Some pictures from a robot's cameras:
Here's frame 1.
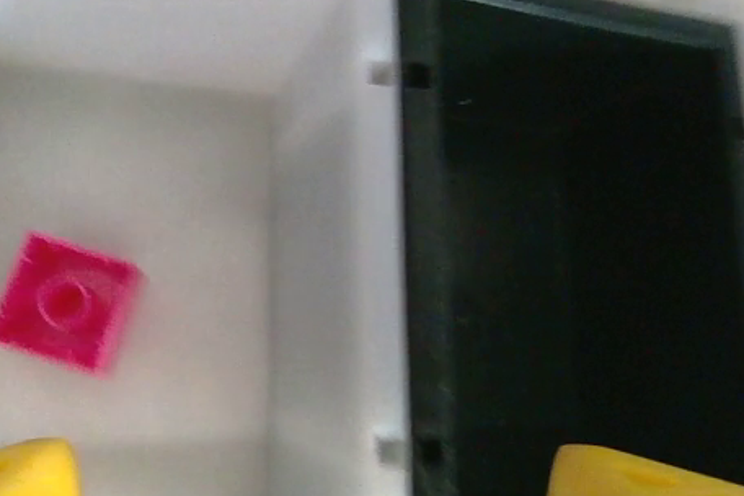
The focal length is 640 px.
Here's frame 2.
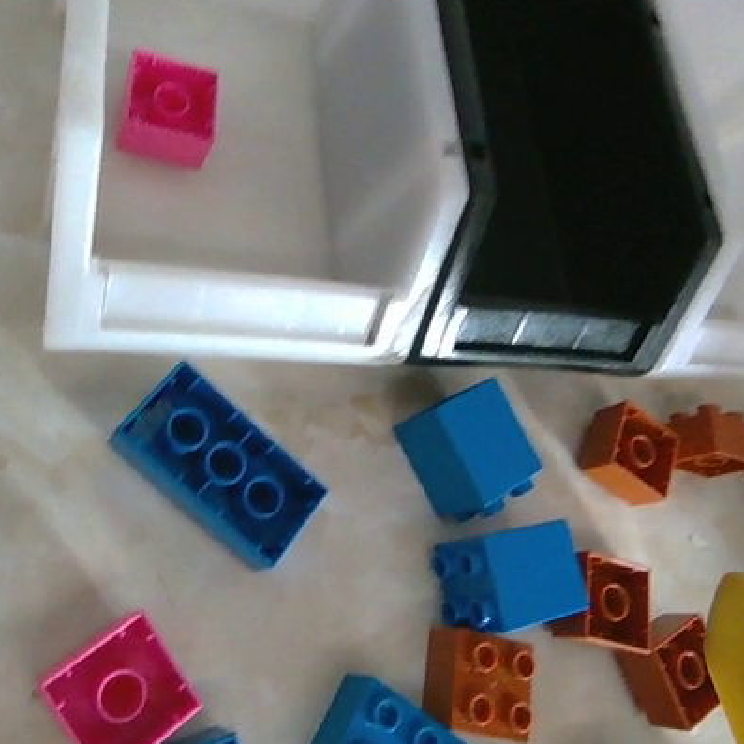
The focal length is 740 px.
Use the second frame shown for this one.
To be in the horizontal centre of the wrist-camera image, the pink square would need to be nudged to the right.
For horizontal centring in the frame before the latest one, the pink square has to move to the right.
